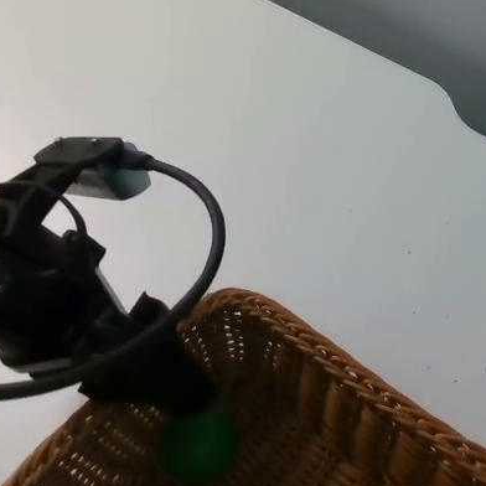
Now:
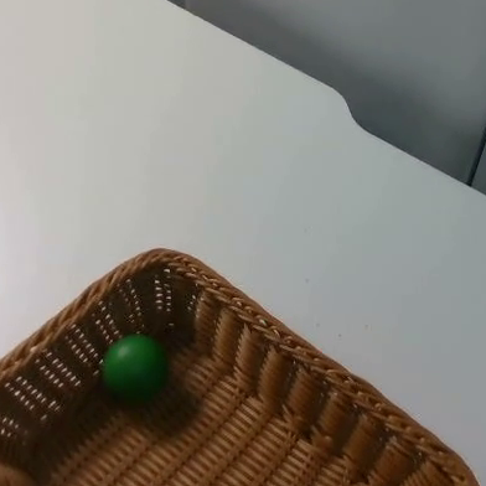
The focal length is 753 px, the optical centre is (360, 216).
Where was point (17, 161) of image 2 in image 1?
hidden
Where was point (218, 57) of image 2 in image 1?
[303, 52]
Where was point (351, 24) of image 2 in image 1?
[453, 7]
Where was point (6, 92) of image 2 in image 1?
[76, 100]
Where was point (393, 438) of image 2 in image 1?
out of view
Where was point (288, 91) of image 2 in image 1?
[382, 87]
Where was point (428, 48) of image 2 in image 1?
out of view
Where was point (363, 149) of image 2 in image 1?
[471, 152]
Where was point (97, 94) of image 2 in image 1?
[173, 99]
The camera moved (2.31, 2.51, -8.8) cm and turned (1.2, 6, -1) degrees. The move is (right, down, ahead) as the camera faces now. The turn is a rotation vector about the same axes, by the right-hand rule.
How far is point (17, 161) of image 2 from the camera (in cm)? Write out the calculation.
Match in image 1: hidden, so can't triangulate
Depth ≈ 64.5 cm
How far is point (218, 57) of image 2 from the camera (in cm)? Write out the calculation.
Match in image 1: (303, 52)
Lens distortion: small
With the camera's turn undone = (303, 52) rotated by (-1.2, -6, 1) degrees = (226, 65)
Parallax in x = 226 − 218 = 8 px, too small to triangulate
Depth ≈ 75.4 cm
